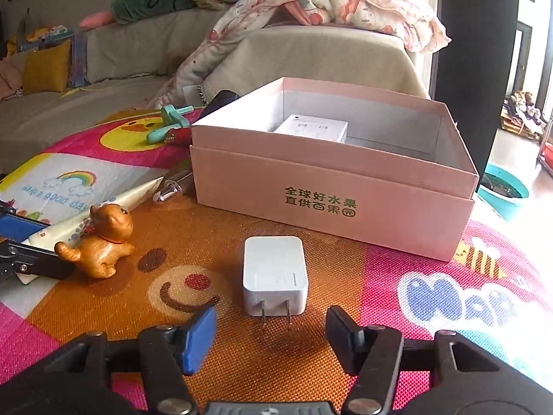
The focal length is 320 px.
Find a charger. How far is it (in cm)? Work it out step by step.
Position in the image: (274, 275)
Edges: (242, 279), (308, 277)
Apparent size = sqrt((308 - 242)^2 + (279 - 277)^2) = 66 px
Physical size: about 3.4 cm
Depth = focal length * physical size / apparent size = 320 * 3.4 / 66 = 16.5 cm
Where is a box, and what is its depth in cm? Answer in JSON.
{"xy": [329, 200], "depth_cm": 20.8}
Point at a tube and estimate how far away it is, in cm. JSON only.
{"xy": [80, 223], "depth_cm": 19.9}
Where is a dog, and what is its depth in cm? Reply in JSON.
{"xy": [103, 243], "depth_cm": 18.2}
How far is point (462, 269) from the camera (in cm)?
19.6
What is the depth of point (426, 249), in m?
0.201
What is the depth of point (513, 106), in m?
2.287
